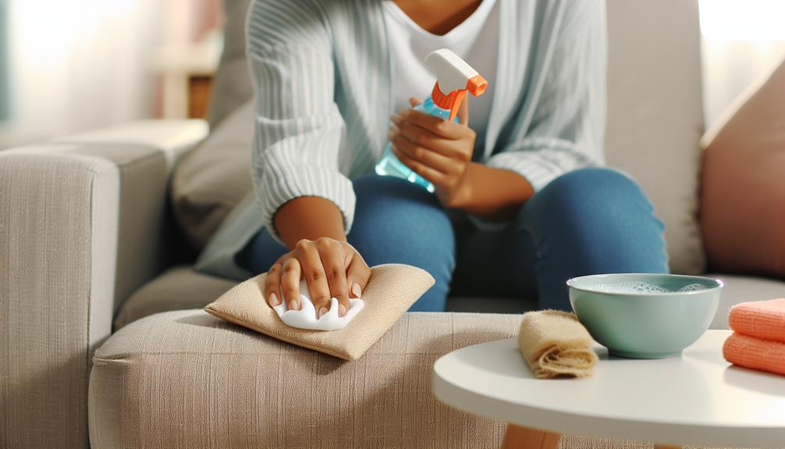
**If you measured the mint green bowl at (645, 311) with a tape, what would you get along its longest side? Reply in plain English.**
At its longest, the mint green bowl at (645, 311) measures roughly 0.14 m.

**As seen in the photo, which lies farther from the camera: the mint green bowl at (645, 311) or the clear plastic bottle at (437, 105)? Reply in plain English.**
Between the mint green bowl at (645, 311) and the clear plastic bottle at (437, 105), the greater distance from the camera belongs to the clear plastic bottle.

**how far the clear plastic bottle at (437, 105) from the mint green bowl at (645, 311)
Reply in plain English.**
Measured in 3D, the distance from the clear plastic bottle at (437, 105) to the mint green bowl at (645, 311) is 0.45 m.

